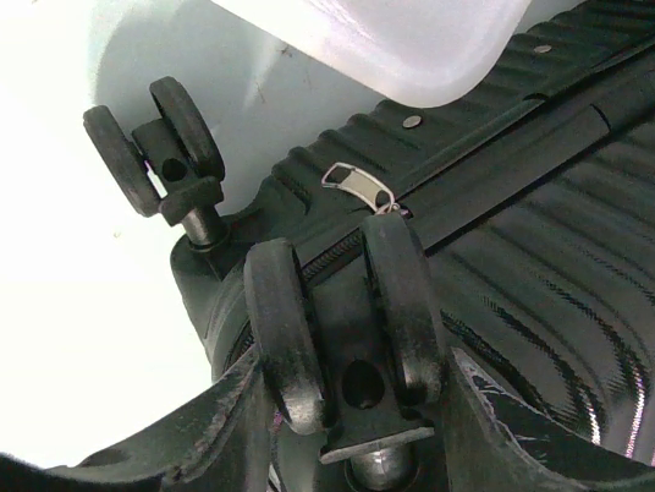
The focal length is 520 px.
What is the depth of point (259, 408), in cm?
9.9
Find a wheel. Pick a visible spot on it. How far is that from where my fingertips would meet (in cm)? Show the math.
Where the fingertips would meet: pixel (362, 352), depth: about 14.9 cm
Wheel: pixel (276, 296), depth: about 13.0 cm
Forward = object depth - fingertip depth = 13.0 - 14.9 = -1.9 cm
Right of the fingertips: about -2.1 cm
Down from the fingertips: about -1.6 cm
Total distance = sqrt(forward^2 + right^2 + down^2) = sqrt((-1.9)^2 + (-2.1)^2 + (-1.6)^2) = 3.3 cm
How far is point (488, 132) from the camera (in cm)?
25.2
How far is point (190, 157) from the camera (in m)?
0.23
